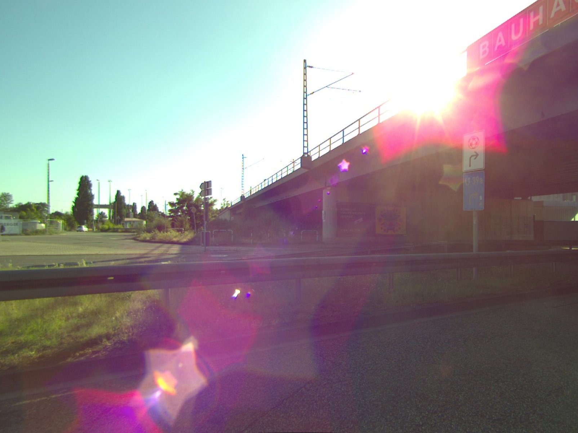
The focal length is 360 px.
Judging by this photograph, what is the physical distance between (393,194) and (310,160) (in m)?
9.01

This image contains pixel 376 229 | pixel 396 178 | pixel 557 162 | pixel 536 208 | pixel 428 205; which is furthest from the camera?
pixel 536 208

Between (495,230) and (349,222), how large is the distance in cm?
1908

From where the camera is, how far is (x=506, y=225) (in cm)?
3935

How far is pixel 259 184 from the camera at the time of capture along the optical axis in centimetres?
5393

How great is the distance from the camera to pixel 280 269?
203 inches

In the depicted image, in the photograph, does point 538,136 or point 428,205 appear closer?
point 538,136

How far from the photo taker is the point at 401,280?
7494 mm

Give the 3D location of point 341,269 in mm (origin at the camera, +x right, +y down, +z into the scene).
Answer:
(846, 811, 5661)

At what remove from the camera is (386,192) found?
32770 mm

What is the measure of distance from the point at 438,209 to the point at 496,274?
92.3 feet

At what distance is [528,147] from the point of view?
54.2 ft

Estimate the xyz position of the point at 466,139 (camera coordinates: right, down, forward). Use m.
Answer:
(4.37, -1.82, 8.57)

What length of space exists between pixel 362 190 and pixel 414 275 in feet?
77.9

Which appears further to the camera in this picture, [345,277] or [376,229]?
[376,229]

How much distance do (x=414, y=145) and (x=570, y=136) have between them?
6773 millimetres

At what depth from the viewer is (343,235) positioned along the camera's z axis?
30866mm

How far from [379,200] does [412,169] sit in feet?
24.1

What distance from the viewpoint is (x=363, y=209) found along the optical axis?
31.8 m

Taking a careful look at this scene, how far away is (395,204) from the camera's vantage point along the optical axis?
108 ft

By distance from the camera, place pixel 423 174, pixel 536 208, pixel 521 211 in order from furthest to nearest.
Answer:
pixel 536 208 → pixel 521 211 → pixel 423 174

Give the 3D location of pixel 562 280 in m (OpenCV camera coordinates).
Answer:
(6.50, 1.46, 8.18)

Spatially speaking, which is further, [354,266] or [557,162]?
[557,162]
